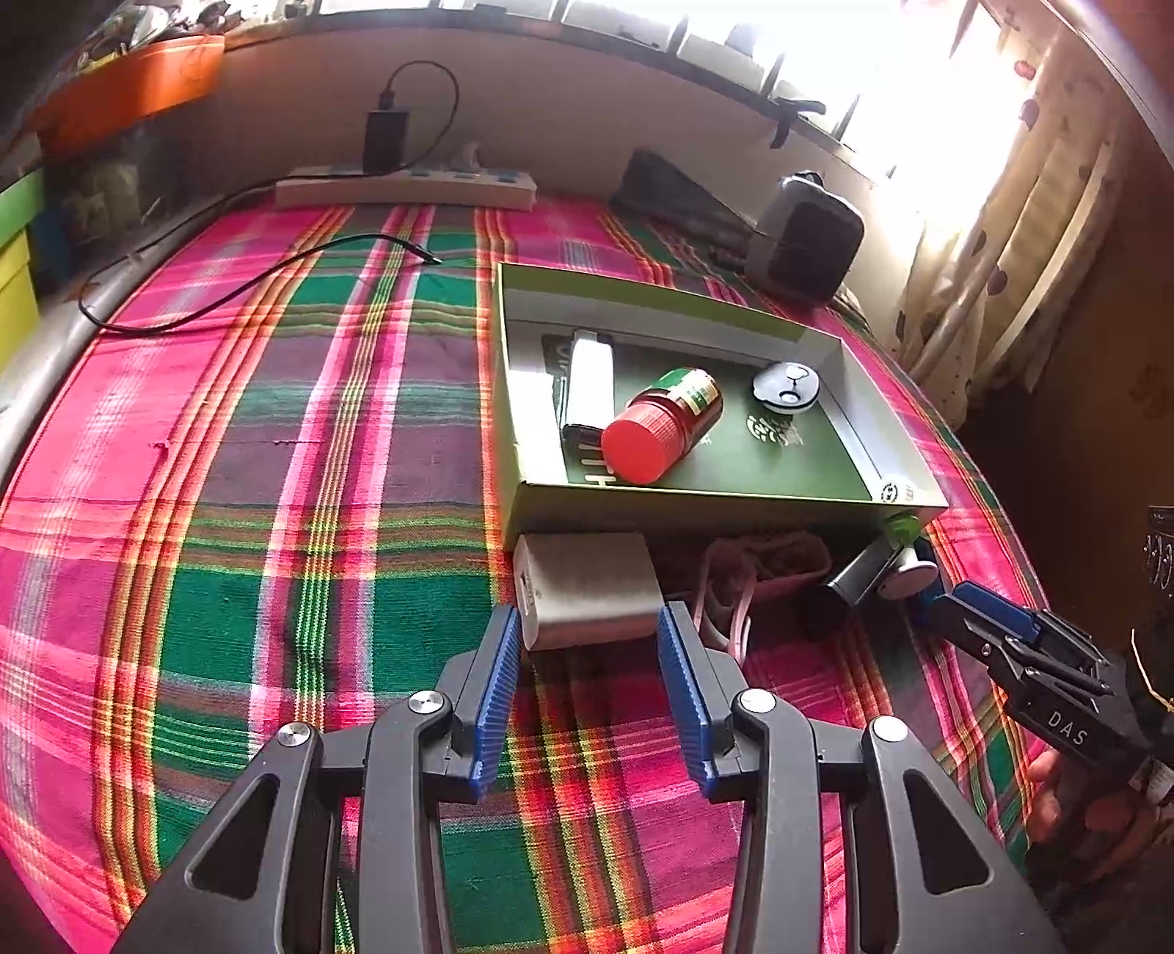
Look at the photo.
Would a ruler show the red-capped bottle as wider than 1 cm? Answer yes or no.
yes
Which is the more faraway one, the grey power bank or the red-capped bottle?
the red-capped bottle
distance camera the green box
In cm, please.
roughly 14.4 cm
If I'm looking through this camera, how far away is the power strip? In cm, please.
roughly 31.9 cm
